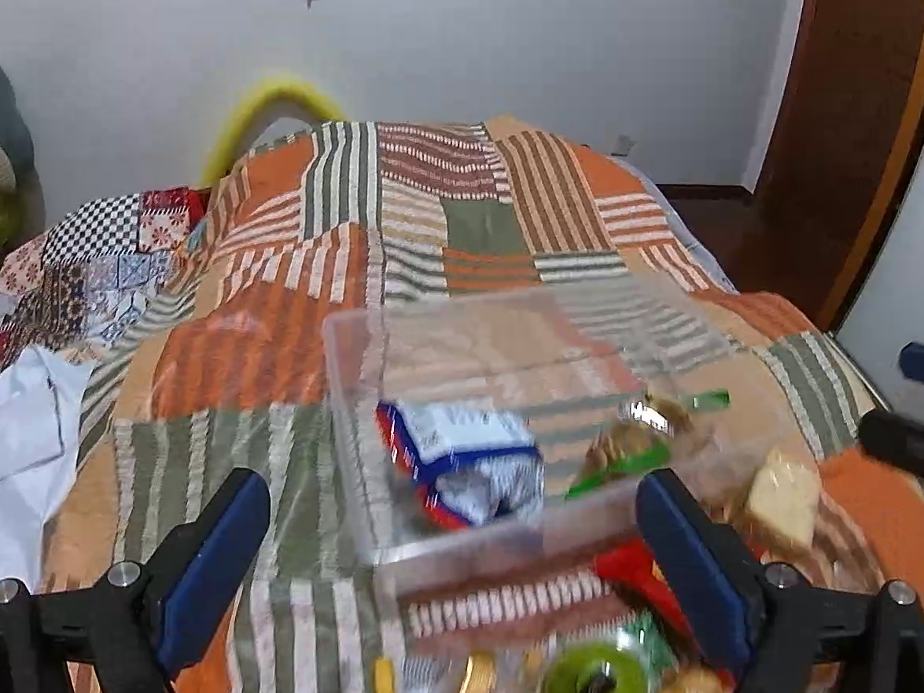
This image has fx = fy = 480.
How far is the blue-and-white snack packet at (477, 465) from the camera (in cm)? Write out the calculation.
Real span ≈ 7.8 cm
Edge pixels: (399, 464), (543, 467)
Span in pixels = sqrt((543 - 399)^2 + (467 - 464)^2) = 144 px
Distance from the camera = focal length * real span / span in pixels = 480 * 7.8 / 144 = 26.0 cm
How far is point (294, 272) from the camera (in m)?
0.477
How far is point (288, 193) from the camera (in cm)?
58.5
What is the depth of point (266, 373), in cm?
33.4
